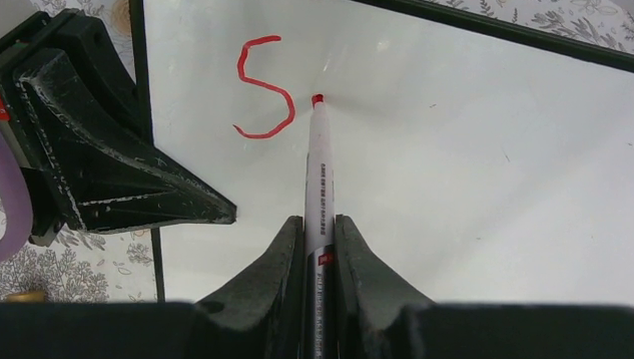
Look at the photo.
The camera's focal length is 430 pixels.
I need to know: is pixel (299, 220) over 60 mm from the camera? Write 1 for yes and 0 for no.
1
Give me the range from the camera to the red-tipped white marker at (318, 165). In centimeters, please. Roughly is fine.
Close to 15 cm.
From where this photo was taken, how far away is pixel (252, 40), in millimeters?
About 171 mm.
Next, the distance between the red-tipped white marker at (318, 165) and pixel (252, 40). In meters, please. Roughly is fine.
Estimated: 0.06 m.
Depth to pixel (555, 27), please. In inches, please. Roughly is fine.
Pixel (555, 27) sits about 16 in away.
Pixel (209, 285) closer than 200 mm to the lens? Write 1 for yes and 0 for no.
0
